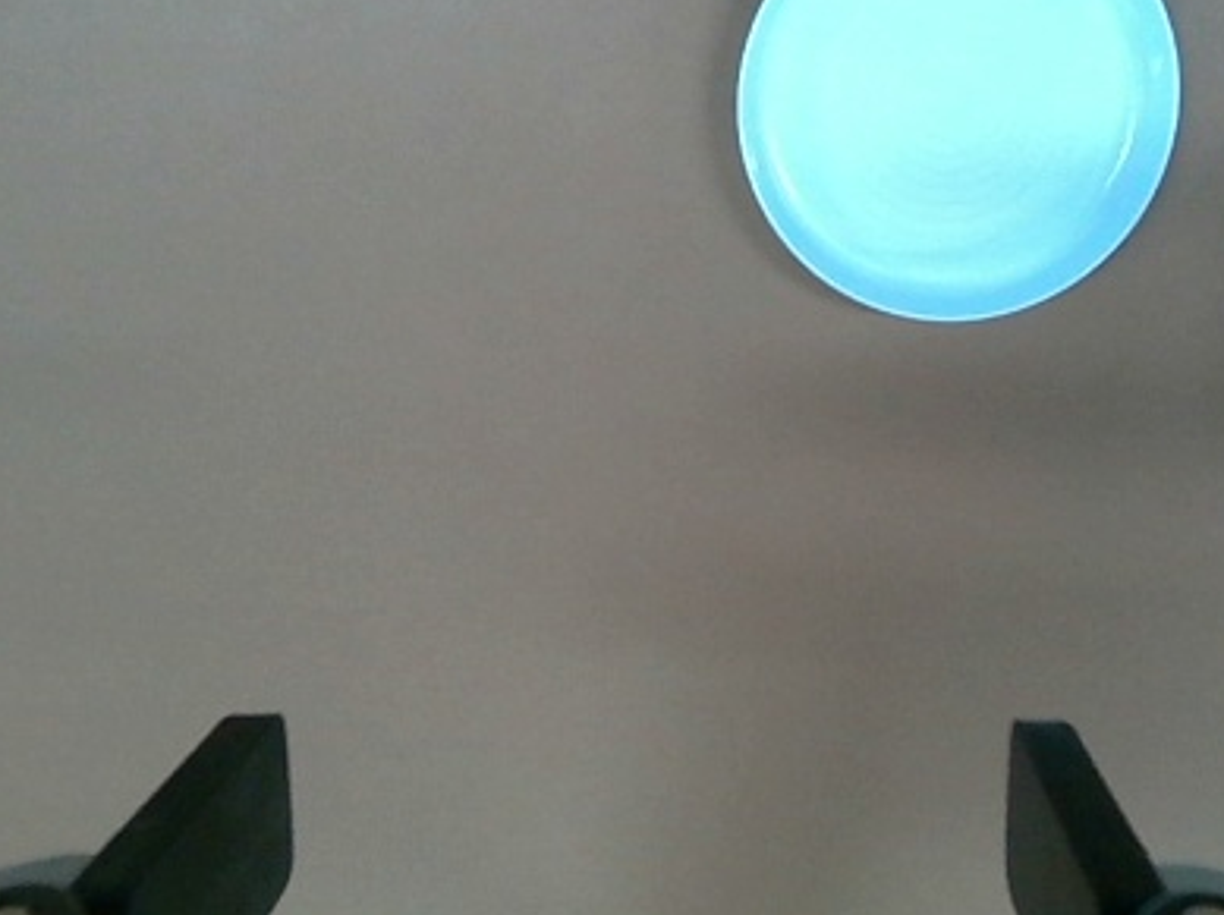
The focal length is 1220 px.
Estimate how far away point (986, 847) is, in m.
0.617
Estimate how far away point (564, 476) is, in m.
0.572
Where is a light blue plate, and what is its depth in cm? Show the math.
Pixel: (954, 102)
Edges: (741, 97), (1178, 97)
Apparent span = 1178 - 741 = 437 px
Actual span: about 18.5 cm
Depth = focal length * actual span / apparent span = 1220 * 18.5 / 437 = 51.6 cm
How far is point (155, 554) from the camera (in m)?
0.582
